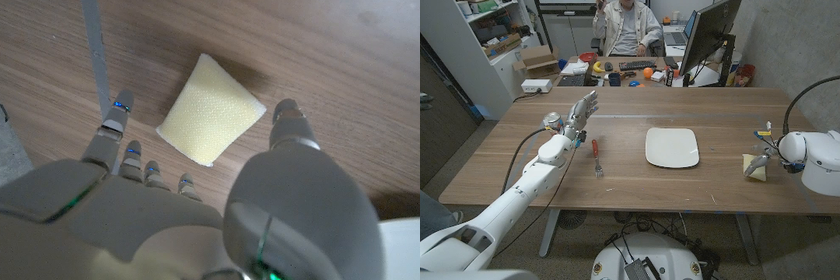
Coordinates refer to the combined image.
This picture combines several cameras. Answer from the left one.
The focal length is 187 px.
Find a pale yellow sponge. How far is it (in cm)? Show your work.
Pixel: (211, 109)
Edges: (180, 92), (233, 140)
Apparent size = √((233 − 180)² + (140 − 92)²) = 72 px
Physical size ≈ 6.9 cm
Depth = focal length × physical size / apparent size = 187 × 6.9 / 72 = 17.9 cm
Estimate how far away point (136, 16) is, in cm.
17.1
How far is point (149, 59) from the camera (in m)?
0.191
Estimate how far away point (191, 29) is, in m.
0.162
